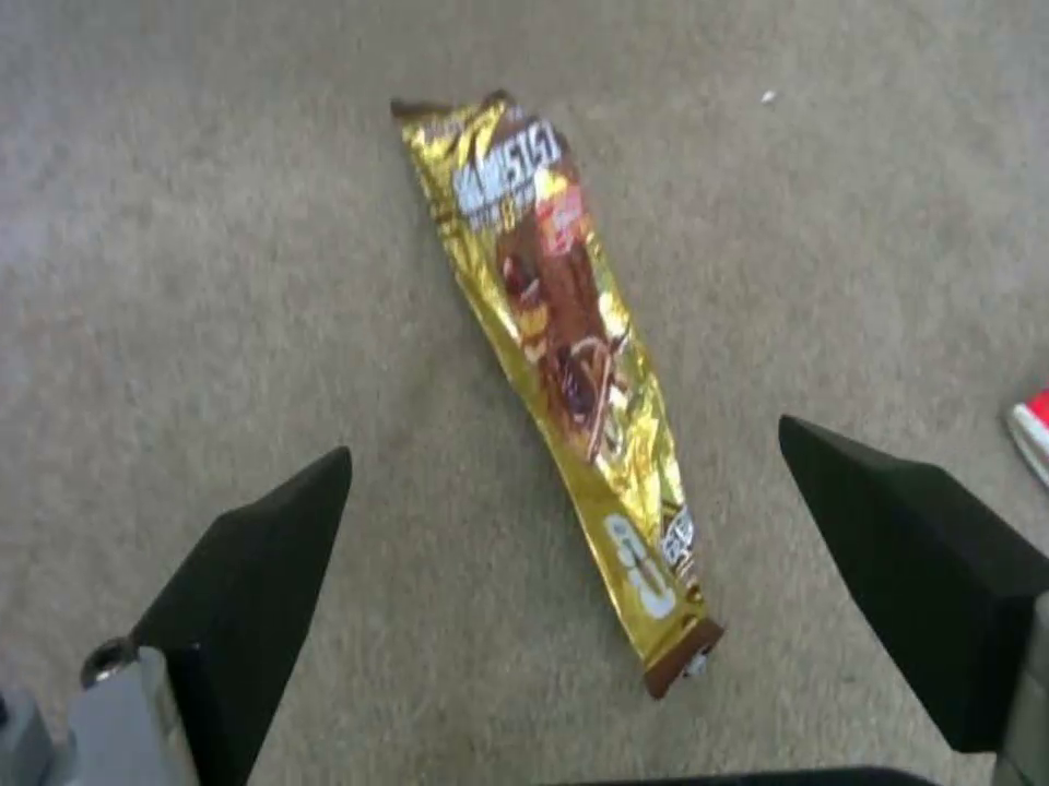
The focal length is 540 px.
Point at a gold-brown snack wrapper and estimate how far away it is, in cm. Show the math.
Pixel: (497, 170)
Edge pixels: (524, 400), (647, 353)
Apparent size = sqrt((647 - 524)**2 + (400 - 353)**2) = 132 px
Actual size ~ 5.6 cm
Depth = focal length * actual size / apparent size = 540 * 5.6 / 132 = 22.9 cm
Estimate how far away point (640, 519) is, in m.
0.21
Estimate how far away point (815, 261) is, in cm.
29.2
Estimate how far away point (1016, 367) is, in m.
0.29
